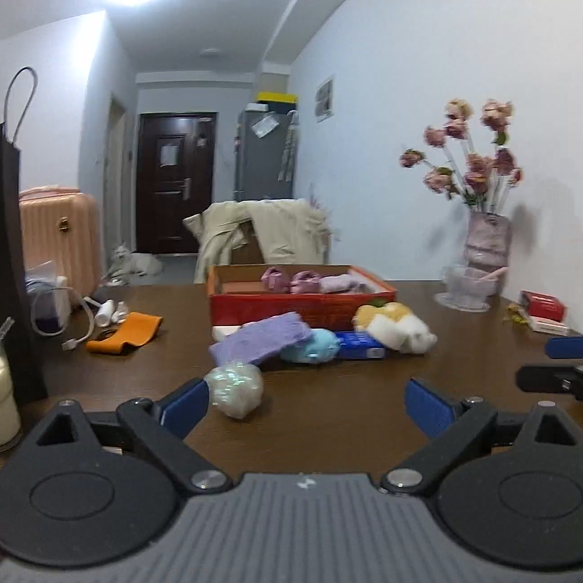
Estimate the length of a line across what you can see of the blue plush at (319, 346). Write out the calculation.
Real size ≈ 7.4 cm
Endpoints: (289, 346), (340, 346)
Apparent size = 340 - 289 = 51 px
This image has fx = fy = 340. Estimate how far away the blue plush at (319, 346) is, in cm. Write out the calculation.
Distance from the camera = focal length × real size / apparent size = 340 × 7.4 / 51 = 49.3 cm
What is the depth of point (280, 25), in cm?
234.6
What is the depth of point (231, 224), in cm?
130.7
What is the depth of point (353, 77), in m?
1.797
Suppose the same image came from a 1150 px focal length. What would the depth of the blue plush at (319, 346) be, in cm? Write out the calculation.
Distance from the camera = focal length × real size / apparent size = 1150 × 7.4 / 51 = 166.9 cm
